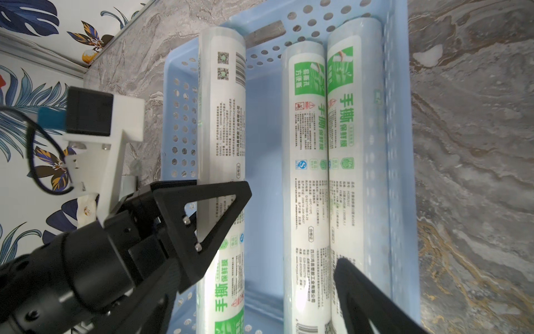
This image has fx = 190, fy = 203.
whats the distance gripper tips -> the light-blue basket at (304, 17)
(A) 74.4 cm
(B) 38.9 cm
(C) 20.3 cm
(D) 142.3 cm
(C) 20.3 cm
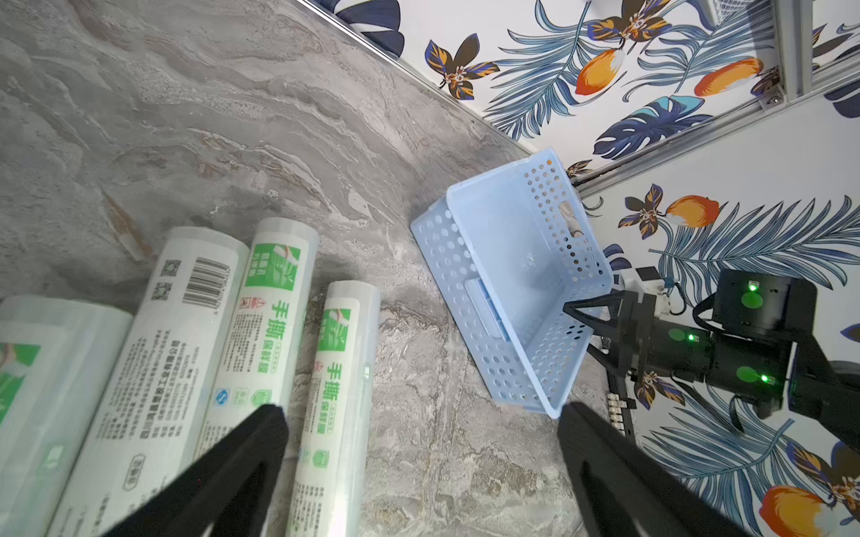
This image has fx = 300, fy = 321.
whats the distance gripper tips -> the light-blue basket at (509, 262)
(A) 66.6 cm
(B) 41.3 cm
(B) 41.3 cm
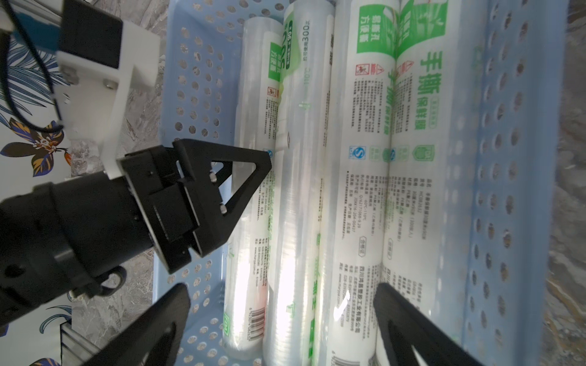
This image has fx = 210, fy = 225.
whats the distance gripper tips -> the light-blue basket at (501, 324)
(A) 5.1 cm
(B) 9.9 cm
(B) 9.9 cm
